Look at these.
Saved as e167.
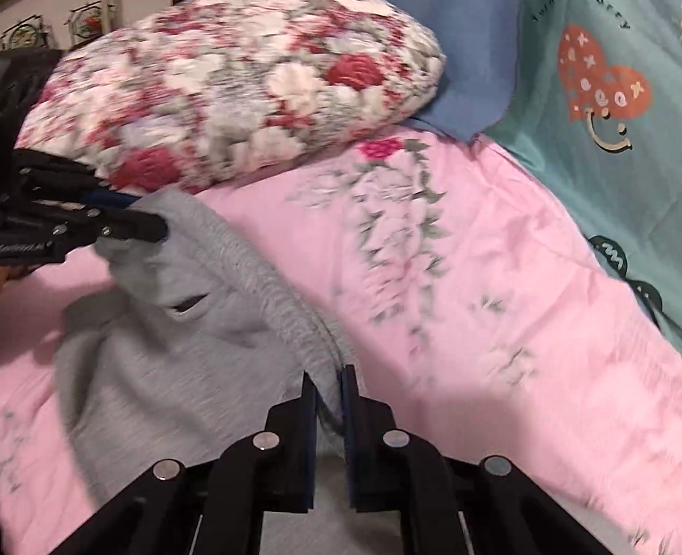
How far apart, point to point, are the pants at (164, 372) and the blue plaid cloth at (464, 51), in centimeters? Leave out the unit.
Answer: 54.3
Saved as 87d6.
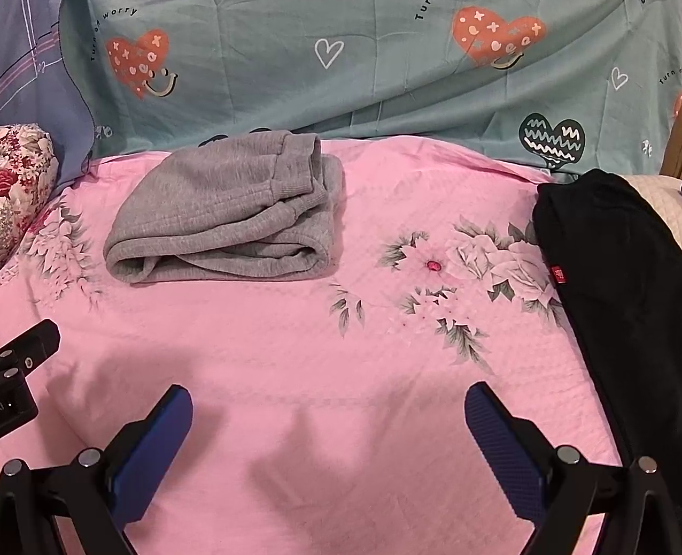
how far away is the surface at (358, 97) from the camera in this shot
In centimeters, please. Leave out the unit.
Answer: 44.6
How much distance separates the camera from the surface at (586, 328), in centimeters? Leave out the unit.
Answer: 25.8
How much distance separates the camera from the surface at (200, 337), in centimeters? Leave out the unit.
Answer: 26.3
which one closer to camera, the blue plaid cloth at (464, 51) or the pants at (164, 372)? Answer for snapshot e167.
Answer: pants
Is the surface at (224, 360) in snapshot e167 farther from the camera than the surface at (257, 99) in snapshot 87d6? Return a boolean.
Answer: False
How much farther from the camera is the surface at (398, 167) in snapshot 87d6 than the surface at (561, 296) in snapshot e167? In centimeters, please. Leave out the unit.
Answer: 13.6
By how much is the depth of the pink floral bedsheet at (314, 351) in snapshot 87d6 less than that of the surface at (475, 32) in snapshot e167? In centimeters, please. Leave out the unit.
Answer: 8.4
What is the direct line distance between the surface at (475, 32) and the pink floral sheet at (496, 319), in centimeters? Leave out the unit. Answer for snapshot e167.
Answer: 39.6
